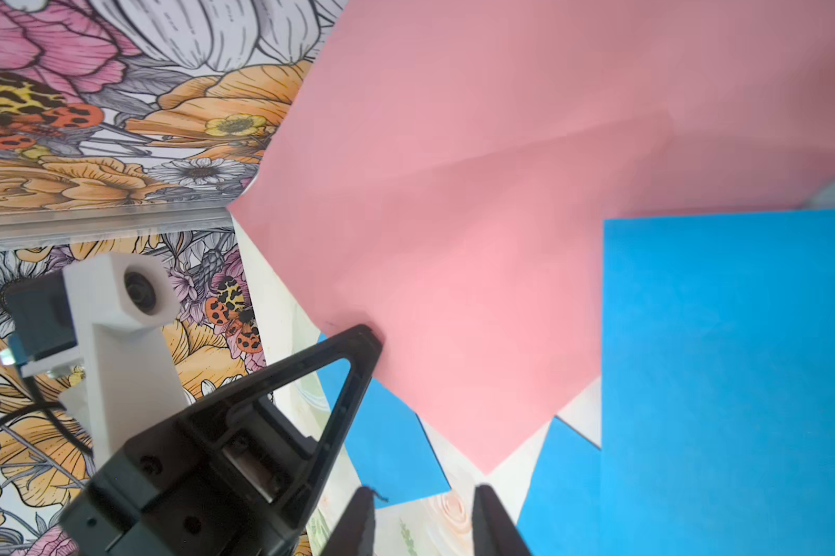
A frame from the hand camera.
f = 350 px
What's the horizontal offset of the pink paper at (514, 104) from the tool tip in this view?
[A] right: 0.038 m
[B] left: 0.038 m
A
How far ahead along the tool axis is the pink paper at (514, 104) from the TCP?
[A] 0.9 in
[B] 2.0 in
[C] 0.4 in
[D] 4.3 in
D
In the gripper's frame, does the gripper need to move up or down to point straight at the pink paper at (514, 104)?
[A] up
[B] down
A
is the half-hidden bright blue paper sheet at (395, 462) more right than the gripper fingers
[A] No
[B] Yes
A
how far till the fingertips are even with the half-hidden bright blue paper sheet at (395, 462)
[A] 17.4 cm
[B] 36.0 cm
A
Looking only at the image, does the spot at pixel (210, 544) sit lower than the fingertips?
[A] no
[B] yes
B
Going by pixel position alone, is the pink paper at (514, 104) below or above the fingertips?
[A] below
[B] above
B
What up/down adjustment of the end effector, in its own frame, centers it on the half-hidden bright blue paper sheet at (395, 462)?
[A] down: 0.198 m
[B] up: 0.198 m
A
